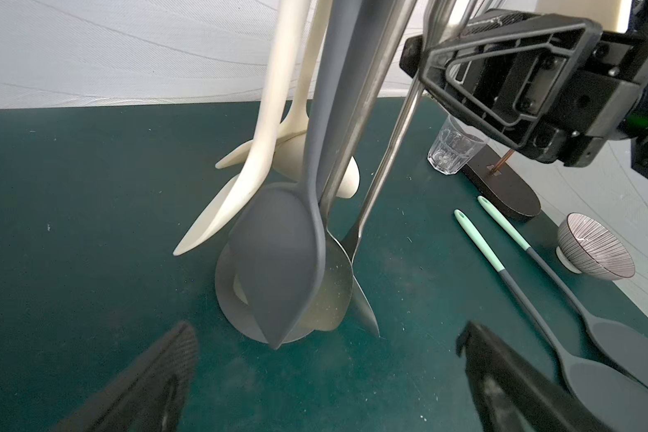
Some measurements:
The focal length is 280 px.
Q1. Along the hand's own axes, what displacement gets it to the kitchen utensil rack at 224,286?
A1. 11.1 centimeters left, 13.6 centimeters down and 15.2 centimeters forward

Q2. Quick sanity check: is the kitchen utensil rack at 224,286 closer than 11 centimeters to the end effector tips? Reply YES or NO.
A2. NO

